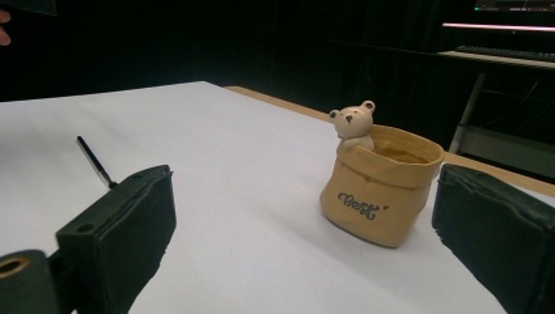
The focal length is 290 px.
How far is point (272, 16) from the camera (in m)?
1.498
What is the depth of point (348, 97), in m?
1.611
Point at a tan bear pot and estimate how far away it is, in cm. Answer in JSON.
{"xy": [376, 190], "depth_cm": 21.0}
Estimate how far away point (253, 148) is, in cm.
38.6
